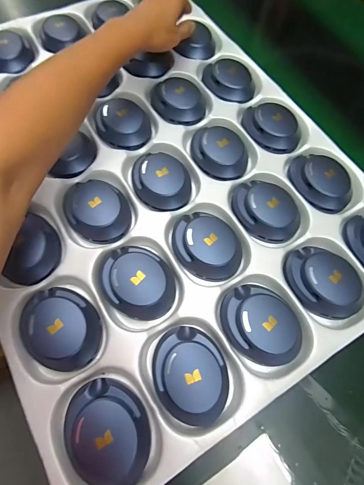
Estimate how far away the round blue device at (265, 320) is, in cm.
32.0
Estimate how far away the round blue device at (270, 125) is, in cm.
43.3
